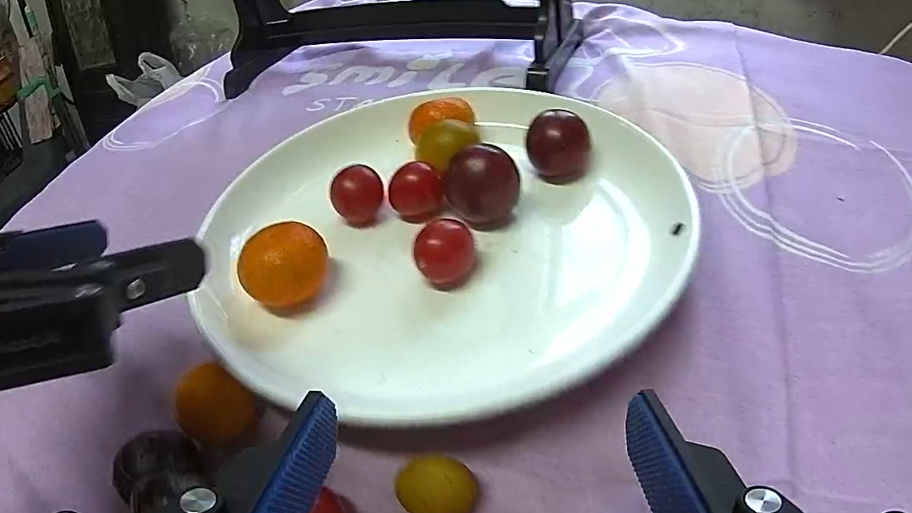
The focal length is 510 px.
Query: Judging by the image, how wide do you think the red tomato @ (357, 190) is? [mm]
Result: 30mm
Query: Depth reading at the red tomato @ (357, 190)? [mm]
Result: 272mm
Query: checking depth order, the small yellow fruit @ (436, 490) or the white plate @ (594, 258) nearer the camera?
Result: the small yellow fruit
